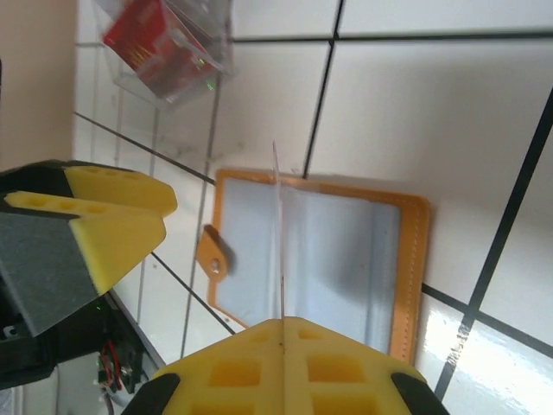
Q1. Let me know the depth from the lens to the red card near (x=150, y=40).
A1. 23.5 cm.

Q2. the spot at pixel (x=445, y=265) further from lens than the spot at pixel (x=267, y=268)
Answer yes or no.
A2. No.

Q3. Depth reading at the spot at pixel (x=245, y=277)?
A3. 21.9 cm.

